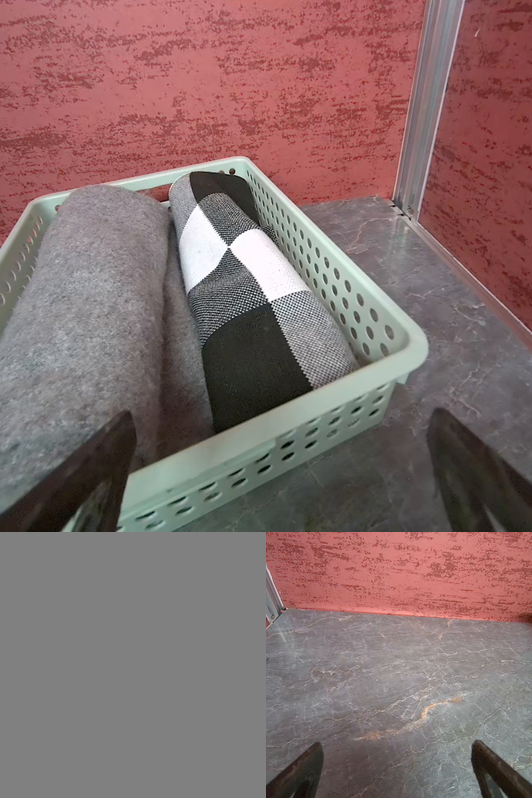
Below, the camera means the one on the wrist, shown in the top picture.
| the grey felt roll at pixel column 87, row 299 forward distance from tips along the approach axis | 10.7 cm |
| the grey felt roll at pixel column 87, row 299 L/R of the jaws | left |
